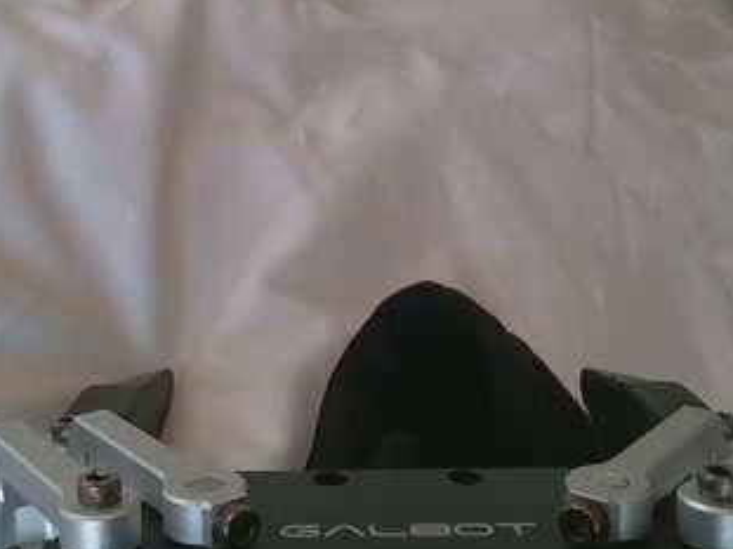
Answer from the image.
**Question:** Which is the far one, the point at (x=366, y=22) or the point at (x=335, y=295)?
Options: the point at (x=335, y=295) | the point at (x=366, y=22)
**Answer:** the point at (x=366, y=22)

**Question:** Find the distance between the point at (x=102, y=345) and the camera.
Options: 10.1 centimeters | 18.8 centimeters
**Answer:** 18.8 centimeters

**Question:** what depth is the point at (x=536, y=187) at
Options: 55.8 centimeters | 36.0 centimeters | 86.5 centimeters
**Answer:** 36.0 centimeters

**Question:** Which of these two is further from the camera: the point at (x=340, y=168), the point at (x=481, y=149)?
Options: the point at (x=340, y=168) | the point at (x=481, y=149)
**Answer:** the point at (x=481, y=149)

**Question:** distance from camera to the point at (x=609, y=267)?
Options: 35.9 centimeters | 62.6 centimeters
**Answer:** 35.9 centimeters

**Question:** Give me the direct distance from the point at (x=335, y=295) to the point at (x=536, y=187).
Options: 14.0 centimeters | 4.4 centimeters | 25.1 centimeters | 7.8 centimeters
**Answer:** 14.0 centimeters

